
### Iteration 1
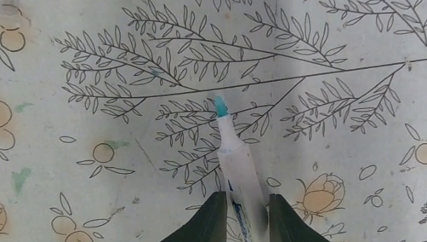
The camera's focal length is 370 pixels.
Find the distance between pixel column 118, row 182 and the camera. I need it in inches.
6.0


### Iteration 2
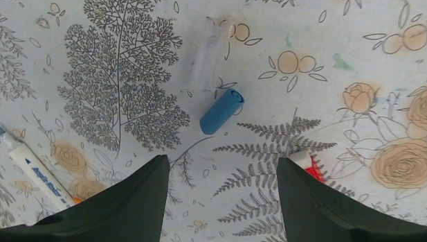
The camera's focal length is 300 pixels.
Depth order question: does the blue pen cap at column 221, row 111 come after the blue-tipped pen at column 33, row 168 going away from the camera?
No

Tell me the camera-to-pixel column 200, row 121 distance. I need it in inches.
7.4


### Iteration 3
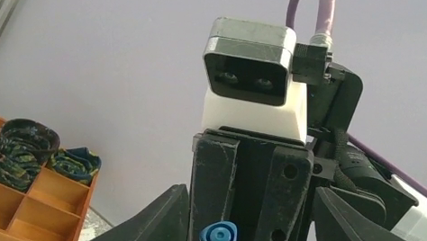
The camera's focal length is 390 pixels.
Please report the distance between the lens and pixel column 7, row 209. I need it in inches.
23.4

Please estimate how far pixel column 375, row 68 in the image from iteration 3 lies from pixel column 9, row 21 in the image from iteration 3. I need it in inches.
28.0


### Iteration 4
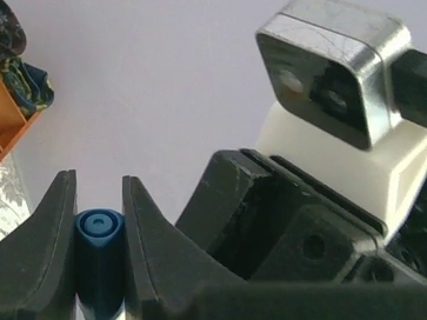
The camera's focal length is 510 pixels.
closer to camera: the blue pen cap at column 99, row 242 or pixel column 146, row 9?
blue pen cap at column 99, row 242

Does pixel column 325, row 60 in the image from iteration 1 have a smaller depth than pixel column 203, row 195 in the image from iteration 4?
Yes

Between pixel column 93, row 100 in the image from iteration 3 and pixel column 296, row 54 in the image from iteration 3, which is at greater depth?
pixel column 93, row 100 in the image from iteration 3

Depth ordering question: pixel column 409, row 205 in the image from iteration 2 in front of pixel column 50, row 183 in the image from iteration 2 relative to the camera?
Yes

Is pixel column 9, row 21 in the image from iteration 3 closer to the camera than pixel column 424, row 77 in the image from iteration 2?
No

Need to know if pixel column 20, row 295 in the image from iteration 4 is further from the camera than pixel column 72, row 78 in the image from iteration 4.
No

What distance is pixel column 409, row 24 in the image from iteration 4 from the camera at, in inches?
25.1

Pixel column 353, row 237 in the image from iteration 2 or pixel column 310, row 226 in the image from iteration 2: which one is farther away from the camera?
pixel column 310, row 226 in the image from iteration 2

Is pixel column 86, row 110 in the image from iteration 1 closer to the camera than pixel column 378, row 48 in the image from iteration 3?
Yes

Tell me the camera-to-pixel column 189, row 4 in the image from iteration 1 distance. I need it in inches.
5.5

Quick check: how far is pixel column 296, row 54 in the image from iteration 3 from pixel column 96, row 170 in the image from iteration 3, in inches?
23.8

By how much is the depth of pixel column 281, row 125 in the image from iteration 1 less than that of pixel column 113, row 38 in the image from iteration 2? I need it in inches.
1.1

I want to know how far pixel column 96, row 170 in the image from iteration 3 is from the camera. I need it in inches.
28.6

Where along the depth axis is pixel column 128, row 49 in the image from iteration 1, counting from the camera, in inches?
5.7

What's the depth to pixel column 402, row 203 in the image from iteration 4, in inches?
7.1

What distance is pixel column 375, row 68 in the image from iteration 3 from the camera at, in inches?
24.9

